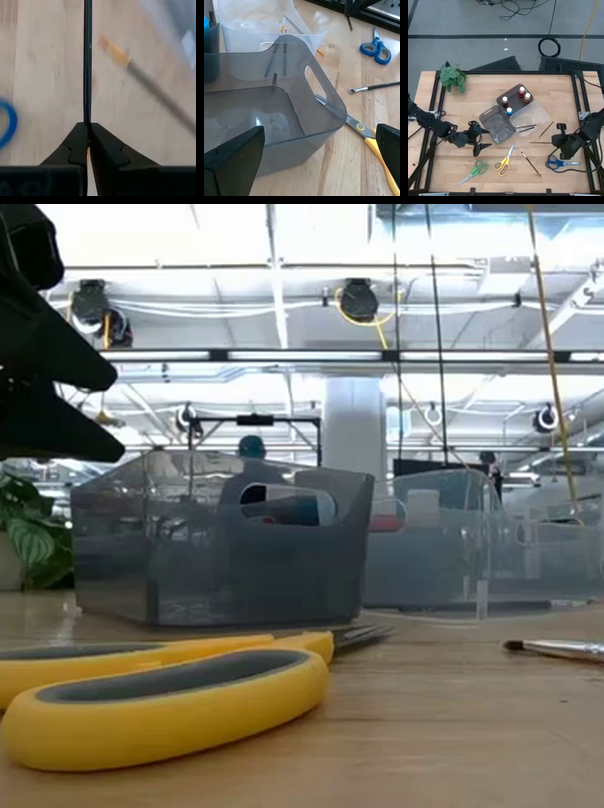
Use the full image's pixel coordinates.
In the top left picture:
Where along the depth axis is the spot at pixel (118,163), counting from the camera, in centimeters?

About 6.1 centimeters from the camera.

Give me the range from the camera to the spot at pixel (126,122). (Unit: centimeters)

I'd estimate 17.2 centimeters.

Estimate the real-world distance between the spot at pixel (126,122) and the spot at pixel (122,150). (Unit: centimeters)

The distance is about 10.3 centimeters.

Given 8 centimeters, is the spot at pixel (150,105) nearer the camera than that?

no

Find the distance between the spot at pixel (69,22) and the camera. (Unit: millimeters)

The spot at pixel (69,22) sits about 171 millimeters away.

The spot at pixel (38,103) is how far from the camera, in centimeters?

Somewhere near 15.8 centimeters.

